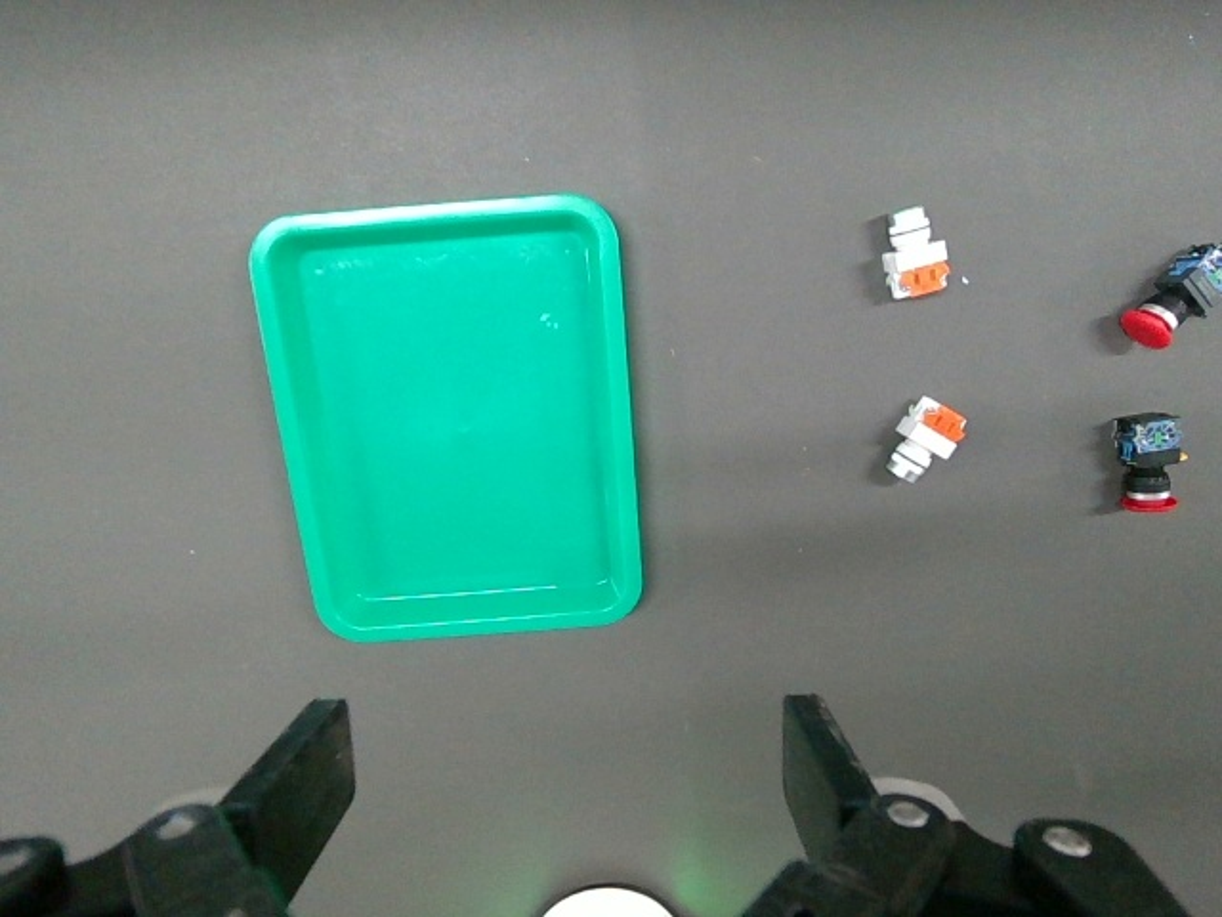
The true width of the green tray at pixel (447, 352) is 10.4 in.
